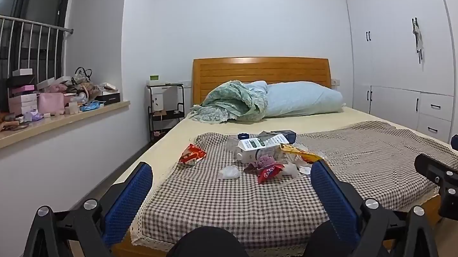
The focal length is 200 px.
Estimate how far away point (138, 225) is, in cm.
40.2
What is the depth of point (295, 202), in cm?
47.4
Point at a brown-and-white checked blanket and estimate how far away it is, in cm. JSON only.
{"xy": [372, 156], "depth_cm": 69.8}
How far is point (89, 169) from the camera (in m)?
1.09
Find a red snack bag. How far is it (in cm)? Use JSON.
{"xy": [271, 170], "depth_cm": 58.1}
